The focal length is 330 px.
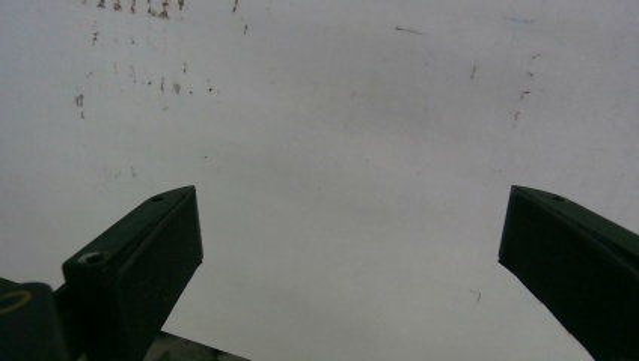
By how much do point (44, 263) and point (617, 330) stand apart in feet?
1.124

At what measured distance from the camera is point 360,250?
202mm

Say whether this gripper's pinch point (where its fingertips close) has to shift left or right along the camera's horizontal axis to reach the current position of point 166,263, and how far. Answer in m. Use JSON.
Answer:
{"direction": "left", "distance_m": 0.044}

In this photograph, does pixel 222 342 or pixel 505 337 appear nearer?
pixel 505 337

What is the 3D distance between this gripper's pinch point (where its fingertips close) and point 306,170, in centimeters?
8.7

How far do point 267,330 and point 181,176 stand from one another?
0.122 meters

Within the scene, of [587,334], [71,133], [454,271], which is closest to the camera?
[587,334]

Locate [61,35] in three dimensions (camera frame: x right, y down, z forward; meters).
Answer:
(-0.167, -0.094, 0.210)

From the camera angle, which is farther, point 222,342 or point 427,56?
point 222,342

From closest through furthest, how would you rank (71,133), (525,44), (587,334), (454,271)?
1. (587,334)
2. (525,44)
3. (454,271)
4. (71,133)

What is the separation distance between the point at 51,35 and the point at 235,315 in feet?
0.734

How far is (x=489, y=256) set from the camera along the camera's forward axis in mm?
187

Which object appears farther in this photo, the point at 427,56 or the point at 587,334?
the point at 427,56

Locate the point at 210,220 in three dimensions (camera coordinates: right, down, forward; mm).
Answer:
(-73, 27, 219)

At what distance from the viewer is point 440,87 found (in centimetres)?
17.2

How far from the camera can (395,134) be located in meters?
0.182

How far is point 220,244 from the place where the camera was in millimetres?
222

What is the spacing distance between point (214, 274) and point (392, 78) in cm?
17.3

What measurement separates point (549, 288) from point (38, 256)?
33.5 cm

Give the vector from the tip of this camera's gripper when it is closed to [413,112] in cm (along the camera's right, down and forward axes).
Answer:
(4.3, -4.4, 6.5)

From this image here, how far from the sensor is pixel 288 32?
7.13 inches

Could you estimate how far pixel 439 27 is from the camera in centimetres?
16.6

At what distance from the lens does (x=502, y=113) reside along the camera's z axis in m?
0.169

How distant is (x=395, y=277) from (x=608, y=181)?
12.2 cm

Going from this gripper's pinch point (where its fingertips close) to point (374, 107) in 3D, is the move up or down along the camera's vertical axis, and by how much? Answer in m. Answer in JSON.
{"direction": "up", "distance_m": 0.047}

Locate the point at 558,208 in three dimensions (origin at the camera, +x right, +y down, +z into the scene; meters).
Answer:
(0.058, 0.007, 0.079)

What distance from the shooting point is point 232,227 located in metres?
0.217
